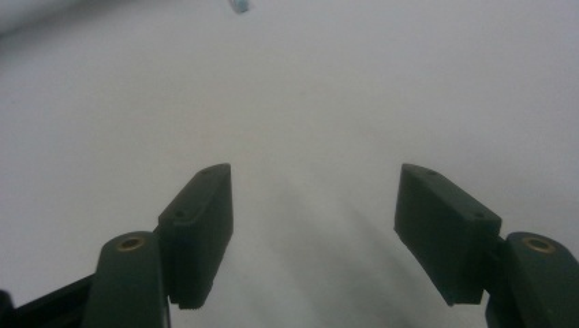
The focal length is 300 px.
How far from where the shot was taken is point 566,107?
149 mm

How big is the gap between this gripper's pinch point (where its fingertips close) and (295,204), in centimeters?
2.9

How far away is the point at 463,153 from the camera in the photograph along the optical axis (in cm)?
14.2

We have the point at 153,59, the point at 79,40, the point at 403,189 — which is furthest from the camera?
the point at 79,40

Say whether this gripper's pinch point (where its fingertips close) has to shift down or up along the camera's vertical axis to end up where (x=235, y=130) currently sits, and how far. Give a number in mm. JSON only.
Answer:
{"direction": "up", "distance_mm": 28}

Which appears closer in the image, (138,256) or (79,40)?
(138,256)

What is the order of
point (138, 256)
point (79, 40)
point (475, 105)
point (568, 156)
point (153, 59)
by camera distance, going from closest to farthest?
point (138, 256) < point (568, 156) < point (475, 105) < point (153, 59) < point (79, 40)

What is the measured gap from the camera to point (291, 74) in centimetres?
19.7

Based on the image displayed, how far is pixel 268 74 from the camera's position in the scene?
0.657 feet

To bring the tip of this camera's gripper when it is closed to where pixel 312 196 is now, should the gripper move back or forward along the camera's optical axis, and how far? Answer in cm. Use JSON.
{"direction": "forward", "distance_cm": 2.8}

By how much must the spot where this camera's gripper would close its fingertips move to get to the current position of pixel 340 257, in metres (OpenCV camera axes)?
(0.012, 0.030, 0.009)

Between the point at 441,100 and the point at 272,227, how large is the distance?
117 millimetres

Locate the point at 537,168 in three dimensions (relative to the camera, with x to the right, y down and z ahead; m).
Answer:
(0.111, 0.002, 0.131)

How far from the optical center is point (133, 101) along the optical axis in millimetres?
205

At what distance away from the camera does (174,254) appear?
6.7 centimetres

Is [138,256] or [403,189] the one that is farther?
[403,189]

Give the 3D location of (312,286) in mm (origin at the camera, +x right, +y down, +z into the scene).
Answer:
(9, 48, 116)

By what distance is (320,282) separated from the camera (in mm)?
117

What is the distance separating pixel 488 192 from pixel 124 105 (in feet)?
0.723

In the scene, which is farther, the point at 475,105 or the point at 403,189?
the point at 475,105

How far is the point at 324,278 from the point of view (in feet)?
0.386

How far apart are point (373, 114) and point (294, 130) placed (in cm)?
4.5

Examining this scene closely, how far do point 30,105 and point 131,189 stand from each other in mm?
137

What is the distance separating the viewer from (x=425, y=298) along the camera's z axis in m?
0.108

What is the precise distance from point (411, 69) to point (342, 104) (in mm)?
52

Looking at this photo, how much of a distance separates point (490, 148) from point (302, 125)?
94 millimetres

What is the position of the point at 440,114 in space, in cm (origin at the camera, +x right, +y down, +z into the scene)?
(8.2, -2.7, 15.9)
